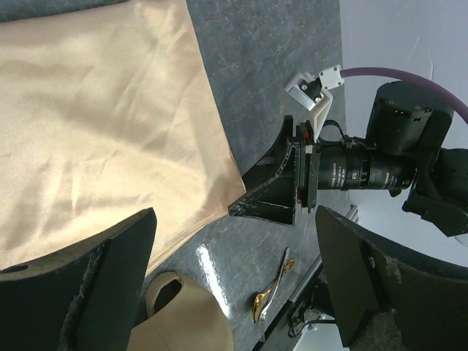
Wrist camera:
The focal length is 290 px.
Input: Where's the cloth at (x=112, y=131) relative to the claw, left or right?
Output: left
Input: Where's the gold spoon at (x=260, y=296) relative to the claw, left or right?
Output: right
Input: How far forward of the tool tip is the cloth at (x=112, y=131), along the tool axis in mm?
Output: ~119 mm
Input: How much farther forward along the tool axis is the gold spoon at (x=260, y=296) than the fingertips in mm?
Output: ~72 mm
